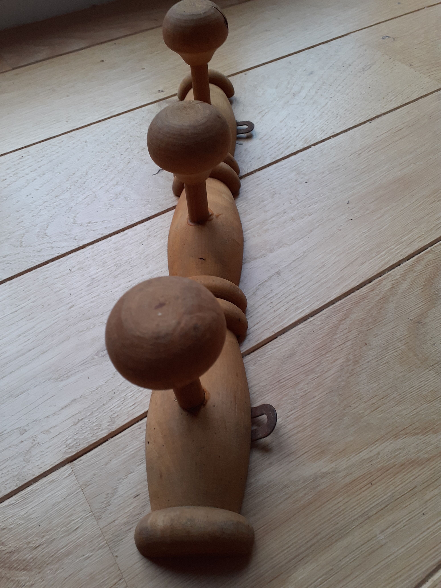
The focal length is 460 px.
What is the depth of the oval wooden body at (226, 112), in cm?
42.1
